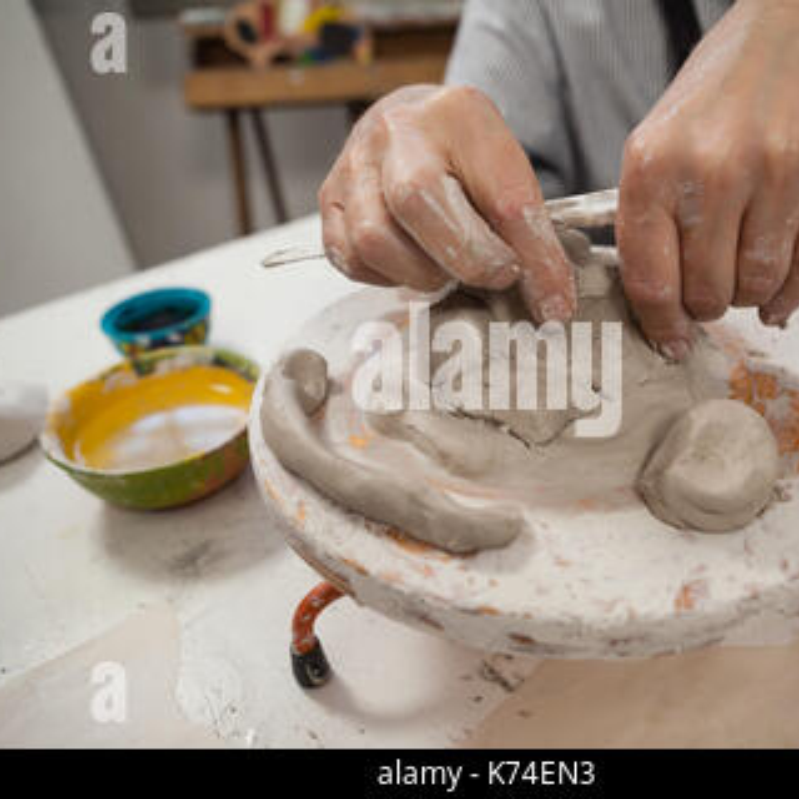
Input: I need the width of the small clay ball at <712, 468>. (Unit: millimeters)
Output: 57
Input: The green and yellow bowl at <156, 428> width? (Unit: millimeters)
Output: 132
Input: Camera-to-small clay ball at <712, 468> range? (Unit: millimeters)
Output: 310
